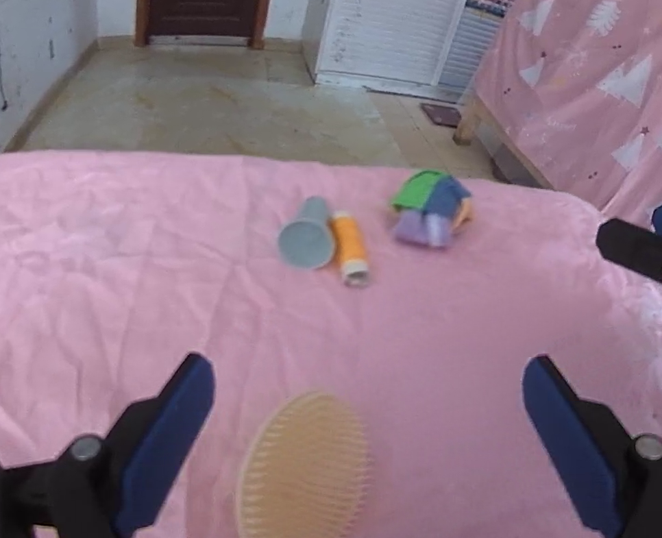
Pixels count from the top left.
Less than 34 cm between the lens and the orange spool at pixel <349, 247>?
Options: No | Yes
Yes
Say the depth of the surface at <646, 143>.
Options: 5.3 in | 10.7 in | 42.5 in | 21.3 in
42.5 in
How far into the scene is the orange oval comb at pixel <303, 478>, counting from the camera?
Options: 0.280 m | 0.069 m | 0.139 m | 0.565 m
0.139 m
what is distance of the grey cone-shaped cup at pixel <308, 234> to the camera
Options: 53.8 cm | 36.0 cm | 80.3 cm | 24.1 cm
24.1 cm
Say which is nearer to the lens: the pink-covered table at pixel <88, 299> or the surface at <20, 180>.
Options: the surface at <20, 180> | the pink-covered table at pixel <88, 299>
the pink-covered table at pixel <88, 299>
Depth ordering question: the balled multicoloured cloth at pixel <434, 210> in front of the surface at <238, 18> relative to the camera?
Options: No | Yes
Yes
